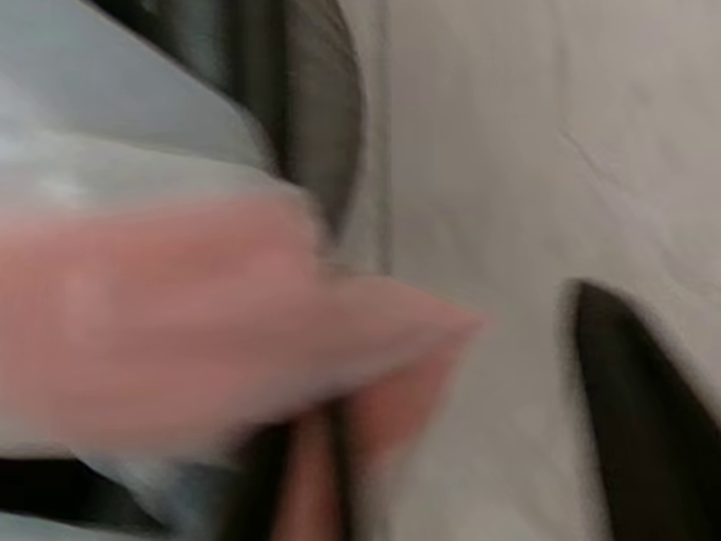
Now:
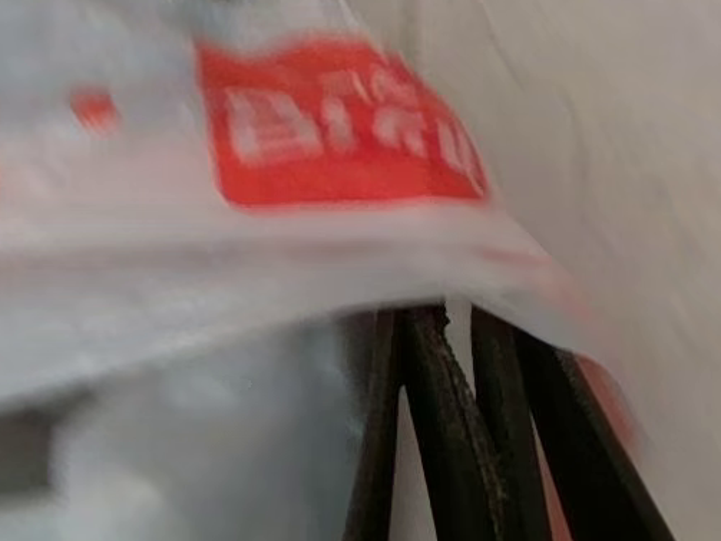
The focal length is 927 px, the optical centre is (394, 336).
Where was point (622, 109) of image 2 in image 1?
[606, 9]
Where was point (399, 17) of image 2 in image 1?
out of view
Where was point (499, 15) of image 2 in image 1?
out of view
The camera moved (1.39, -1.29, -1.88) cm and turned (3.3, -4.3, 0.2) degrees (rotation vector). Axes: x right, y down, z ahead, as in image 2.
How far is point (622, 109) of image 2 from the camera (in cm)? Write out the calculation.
Match in image 1: (606, 9)
Lens distortion: small
Without the rotation = (606, 9) rotated by (-3.3, 4.3, -0.2) degrees = (675, 61)
Parallax in x = 675 - 622 = 53 px
Pixels from centre = 675 - 394 = 281 px
Depth = (focal length * move right - pixels from centre * move ahead) / parallax = (927 * 1.39 - 281 * (-1.88)) / 53 = (1288.53 - (-528.28)) / 53 = 1816.81 / 53 = 34.3 cm
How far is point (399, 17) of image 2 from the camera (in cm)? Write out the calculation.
Match in image 1: out of view, so can't triangulate
Depth by eye ≈ 36.0 cm
